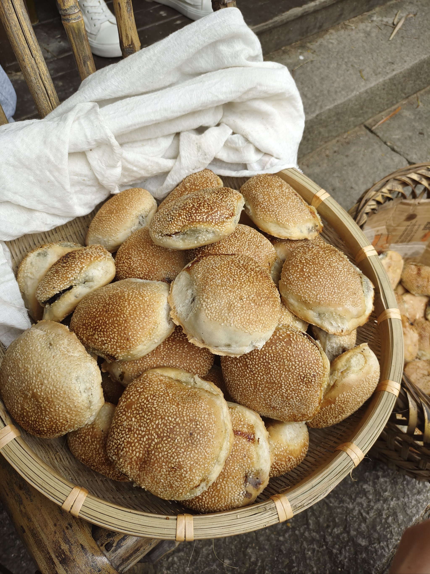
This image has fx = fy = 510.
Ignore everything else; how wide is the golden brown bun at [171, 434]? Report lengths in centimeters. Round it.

10 centimetres

